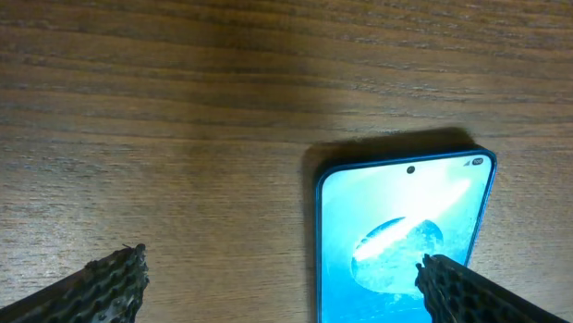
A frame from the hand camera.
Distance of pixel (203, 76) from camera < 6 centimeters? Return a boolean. False
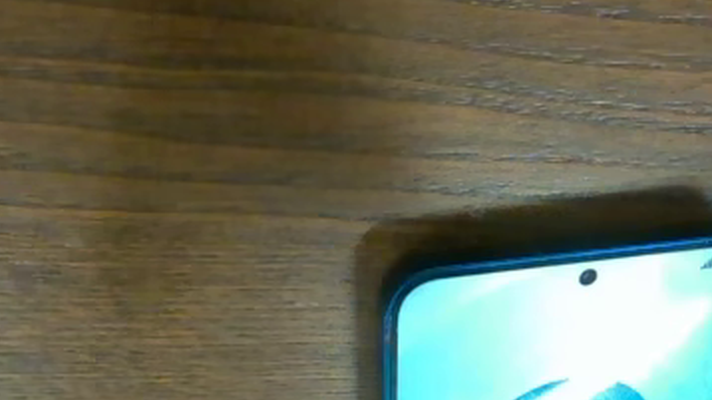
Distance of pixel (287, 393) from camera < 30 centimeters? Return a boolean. True
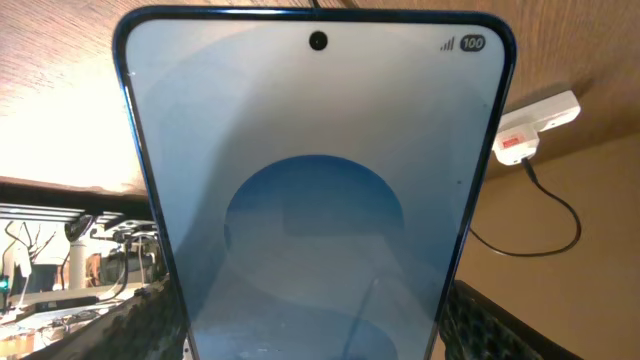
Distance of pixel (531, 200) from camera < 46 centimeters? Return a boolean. False
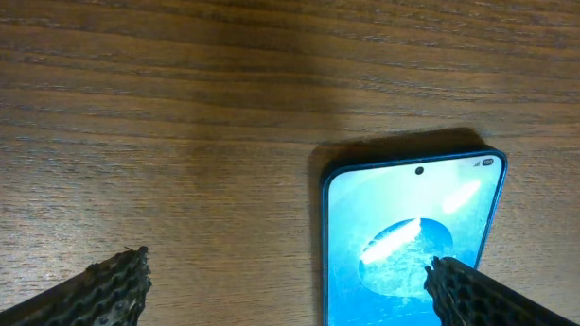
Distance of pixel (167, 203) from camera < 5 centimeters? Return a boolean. False
